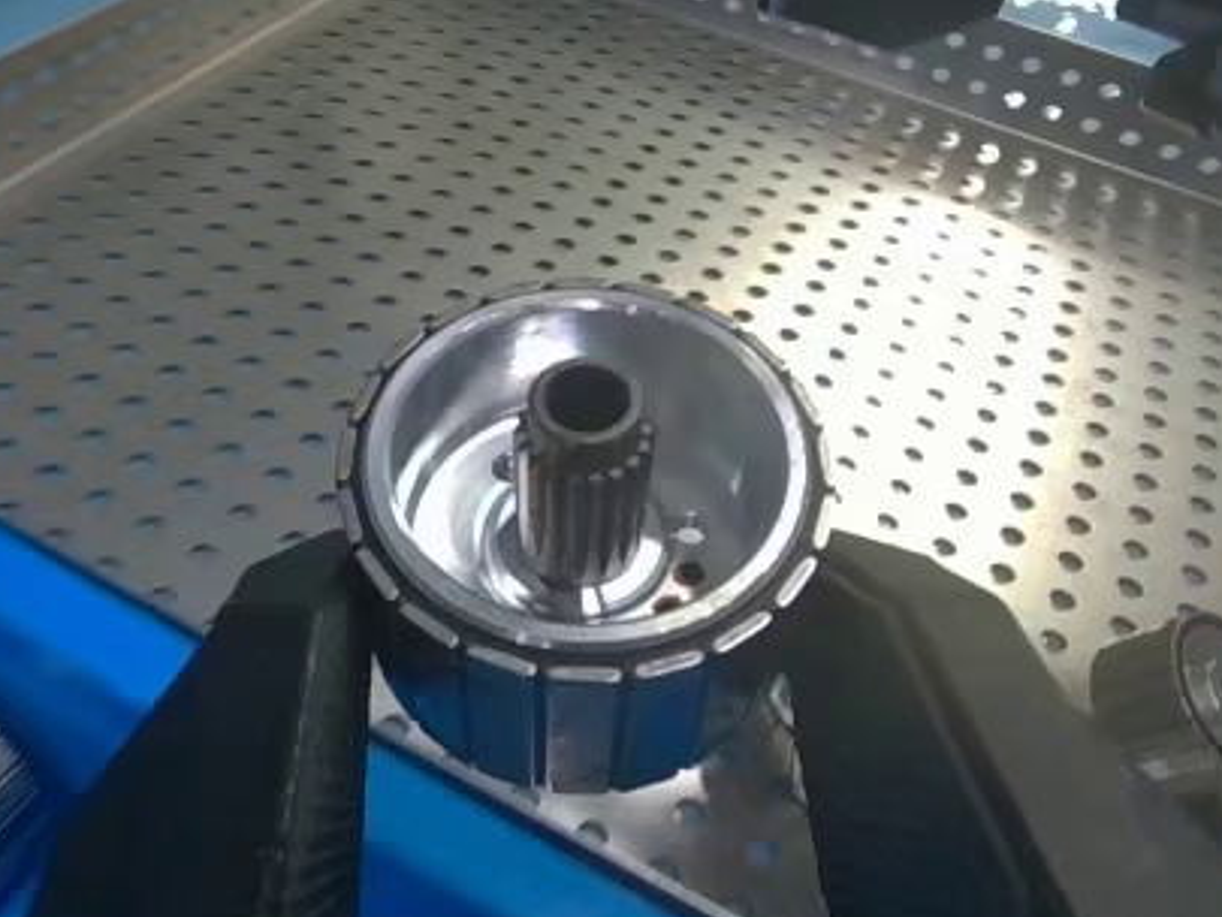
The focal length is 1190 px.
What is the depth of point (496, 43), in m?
0.47
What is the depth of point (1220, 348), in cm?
36.5
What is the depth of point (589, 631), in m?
0.09
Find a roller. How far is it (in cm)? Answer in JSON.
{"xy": [580, 526], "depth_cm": 8.8}
